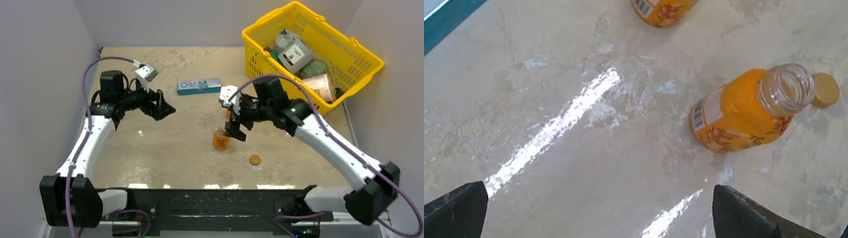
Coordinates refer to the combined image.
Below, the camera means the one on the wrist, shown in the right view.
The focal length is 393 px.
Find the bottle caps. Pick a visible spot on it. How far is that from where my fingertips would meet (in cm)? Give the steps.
Where the fingertips would meet: pixel (597, 193), depth ≈ 14.8 cm
Bottle caps: pixel (825, 90), depth ≈ 43.9 cm
Ahead = object depth - fingertip depth = 43.9 - 14.8 = 29.1 cm
Right of the fingertips ≈ 24.1 cm
Down from the fingertips ≈ -6.7 cm
Straight-line distance = √(ahead² + right² + down²) = √(29.1² + 24.1² + (-6.7)²) = 38.4 cm
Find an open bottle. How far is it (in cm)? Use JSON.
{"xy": [745, 106], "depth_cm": 31.5}
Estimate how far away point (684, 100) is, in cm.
39.5
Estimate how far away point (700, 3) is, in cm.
43.4
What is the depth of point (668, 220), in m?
0.36
